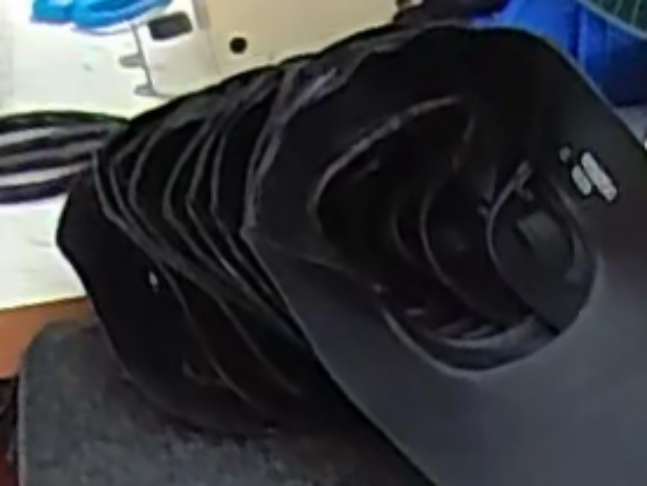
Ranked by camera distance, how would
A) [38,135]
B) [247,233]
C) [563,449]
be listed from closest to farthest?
[563,449] → [247,233] → [38,135]

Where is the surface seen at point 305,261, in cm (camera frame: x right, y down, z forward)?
(-0.7, 0.8, 57.3)

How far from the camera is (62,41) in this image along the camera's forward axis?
1146mm

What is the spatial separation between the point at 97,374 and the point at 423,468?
170 mm

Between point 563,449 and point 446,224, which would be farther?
point 446,224

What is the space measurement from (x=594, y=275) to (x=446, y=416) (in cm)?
8.6

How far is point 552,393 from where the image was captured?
0.52 meters

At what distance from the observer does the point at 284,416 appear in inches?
22.25

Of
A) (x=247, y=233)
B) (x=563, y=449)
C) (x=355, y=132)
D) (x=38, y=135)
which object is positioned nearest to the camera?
(x=563, y=449)

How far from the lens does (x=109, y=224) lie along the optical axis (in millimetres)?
626

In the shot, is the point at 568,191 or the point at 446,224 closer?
the point at 568,191

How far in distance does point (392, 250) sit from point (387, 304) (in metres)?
0.05

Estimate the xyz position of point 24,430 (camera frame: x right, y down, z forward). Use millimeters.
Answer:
(-123, 78, 603)

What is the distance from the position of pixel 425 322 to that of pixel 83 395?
0.495 feet

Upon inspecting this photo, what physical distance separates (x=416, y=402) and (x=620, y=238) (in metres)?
0.10

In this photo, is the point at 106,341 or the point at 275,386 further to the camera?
the point at 106,341

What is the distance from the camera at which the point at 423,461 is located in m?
0.52

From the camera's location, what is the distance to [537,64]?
586 mm

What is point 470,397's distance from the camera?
0.54 meters

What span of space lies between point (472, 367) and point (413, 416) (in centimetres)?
3.3

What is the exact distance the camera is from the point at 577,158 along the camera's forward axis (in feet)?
1.83

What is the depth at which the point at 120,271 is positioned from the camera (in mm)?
626

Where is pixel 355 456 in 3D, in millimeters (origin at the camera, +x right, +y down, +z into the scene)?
(12, 81, 538)
